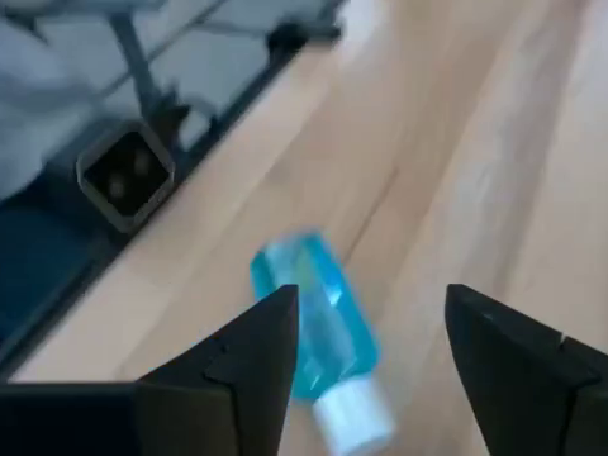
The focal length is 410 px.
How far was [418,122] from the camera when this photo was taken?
0.804ft

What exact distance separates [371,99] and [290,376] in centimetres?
21.5

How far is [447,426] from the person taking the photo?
14.3cm

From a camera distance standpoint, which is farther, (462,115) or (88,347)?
(462,115)

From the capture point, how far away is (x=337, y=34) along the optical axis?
0.319 metres

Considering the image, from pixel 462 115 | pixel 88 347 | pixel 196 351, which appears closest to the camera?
pixel 196 351

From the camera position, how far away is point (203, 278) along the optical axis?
205 millimetres

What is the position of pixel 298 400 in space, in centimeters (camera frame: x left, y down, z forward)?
(0.2, 6.8, 16.0)

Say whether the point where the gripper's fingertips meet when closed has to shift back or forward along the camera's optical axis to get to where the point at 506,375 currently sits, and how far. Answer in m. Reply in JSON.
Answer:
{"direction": "back", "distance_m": 0.036}

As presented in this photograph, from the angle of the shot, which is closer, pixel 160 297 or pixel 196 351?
pixel 196 351

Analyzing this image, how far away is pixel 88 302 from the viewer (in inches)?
8.28

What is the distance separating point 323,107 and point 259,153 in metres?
0.056

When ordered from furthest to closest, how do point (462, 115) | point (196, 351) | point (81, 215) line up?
point (462, 115) > point (81, 215) > point (196, 351)

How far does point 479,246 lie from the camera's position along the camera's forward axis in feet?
0.606

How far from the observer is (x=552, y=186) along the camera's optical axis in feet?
0.644

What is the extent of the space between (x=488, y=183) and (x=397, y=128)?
6.6 centimetres

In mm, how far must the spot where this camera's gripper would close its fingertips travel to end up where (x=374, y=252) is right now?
88

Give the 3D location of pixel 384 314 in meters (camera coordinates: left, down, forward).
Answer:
(-0.035, 0.037, 0.174)

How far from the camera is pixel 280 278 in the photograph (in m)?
0.171

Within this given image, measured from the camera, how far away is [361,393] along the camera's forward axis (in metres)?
0.142

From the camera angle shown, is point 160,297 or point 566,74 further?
point 566,74

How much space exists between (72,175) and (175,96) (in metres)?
0.132

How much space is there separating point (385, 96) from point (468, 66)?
0.206 feet

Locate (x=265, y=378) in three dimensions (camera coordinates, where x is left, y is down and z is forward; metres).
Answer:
(0.007, 0.026, 0.072)

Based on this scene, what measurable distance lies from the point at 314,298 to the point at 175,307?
3.00 inches

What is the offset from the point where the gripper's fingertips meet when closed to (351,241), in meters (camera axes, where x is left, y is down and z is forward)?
(-0.006, -0.012, 0.093)

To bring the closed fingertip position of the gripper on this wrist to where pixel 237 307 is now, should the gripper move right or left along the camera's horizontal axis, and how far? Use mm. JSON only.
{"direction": "left", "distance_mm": 49}
